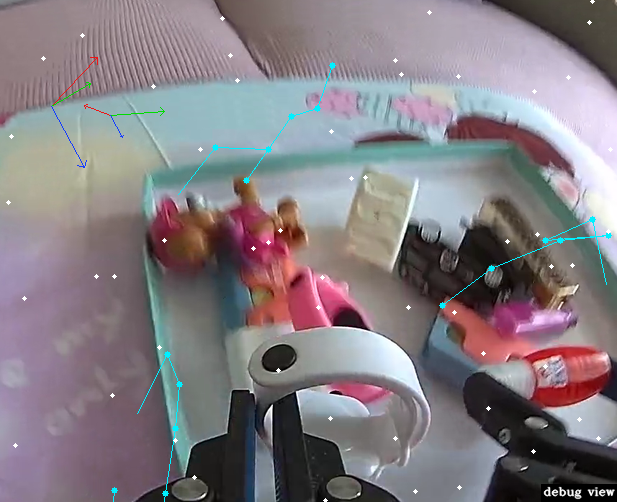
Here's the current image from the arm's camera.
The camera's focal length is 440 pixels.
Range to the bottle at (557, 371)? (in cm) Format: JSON {"value_cm": 16.6}
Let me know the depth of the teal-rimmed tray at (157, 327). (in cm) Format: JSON {"value_cm": 18.4}
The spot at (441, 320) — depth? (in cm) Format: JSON {"value_cm": 22.1}
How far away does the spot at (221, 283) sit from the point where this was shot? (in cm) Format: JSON {"value_cm": 22.9}
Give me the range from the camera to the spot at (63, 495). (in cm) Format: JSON {"value_cm": 15.1}
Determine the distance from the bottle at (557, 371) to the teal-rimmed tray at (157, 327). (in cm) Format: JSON {"value_cm": 17.7}
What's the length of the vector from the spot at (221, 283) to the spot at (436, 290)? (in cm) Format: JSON {"value_cm": 11.7}
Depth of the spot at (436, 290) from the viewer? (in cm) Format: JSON {"value_cm": 23.8}
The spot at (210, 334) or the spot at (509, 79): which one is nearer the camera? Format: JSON {"value": "spot at (210, 334)"}
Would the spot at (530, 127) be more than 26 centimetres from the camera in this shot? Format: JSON {"value": true}
